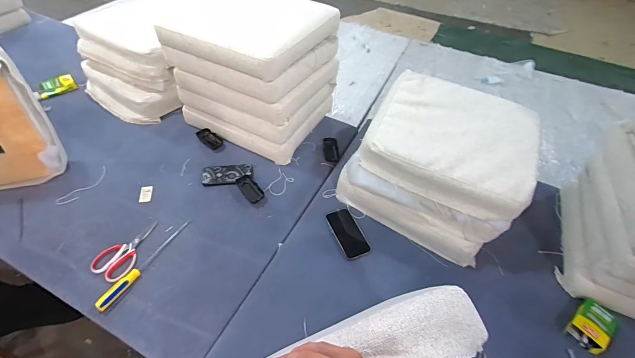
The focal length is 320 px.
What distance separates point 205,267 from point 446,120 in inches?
31.50

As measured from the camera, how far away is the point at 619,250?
75.2 centimetres

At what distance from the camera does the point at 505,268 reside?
935 millimetres

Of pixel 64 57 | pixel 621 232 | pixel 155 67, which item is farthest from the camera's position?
pixel 64 57

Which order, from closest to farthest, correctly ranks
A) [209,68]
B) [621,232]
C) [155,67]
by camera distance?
[621,232] → [209,68] → [155,67]

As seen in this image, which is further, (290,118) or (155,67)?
(155,67)

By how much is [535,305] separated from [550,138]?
118.2cm

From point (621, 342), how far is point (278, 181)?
1.000m

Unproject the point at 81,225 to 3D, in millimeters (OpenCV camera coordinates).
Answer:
(-679, 134, 933)

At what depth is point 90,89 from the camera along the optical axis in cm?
138.5

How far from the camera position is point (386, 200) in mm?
945

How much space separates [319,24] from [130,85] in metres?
0.804

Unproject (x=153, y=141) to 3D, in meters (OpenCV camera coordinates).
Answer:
(-0.612, -0.141, 1.209)

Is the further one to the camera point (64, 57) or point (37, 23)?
point (37, 23)

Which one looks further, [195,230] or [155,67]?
[155,67]

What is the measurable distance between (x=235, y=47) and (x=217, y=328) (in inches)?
29.41

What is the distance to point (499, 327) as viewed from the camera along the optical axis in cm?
80.5

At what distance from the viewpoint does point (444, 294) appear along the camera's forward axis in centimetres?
41.4

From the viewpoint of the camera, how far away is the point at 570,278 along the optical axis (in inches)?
34.20

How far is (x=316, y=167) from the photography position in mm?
1160

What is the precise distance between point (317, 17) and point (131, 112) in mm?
823

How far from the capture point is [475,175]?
0.821 meters

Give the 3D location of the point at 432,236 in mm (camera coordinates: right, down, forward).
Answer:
(321, 161, 903)
